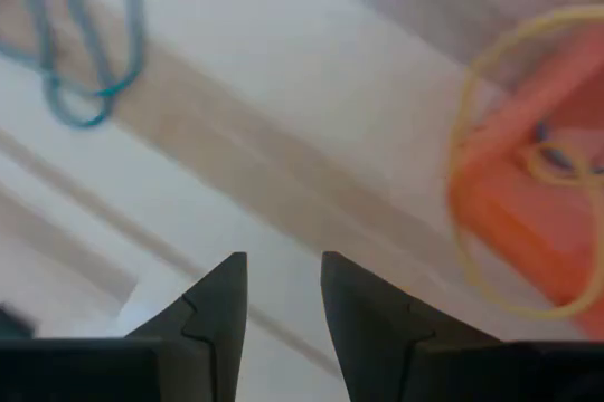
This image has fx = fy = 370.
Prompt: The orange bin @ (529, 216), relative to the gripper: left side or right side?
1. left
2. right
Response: 2

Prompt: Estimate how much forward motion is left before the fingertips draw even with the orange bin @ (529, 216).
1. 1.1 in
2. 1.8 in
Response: 1

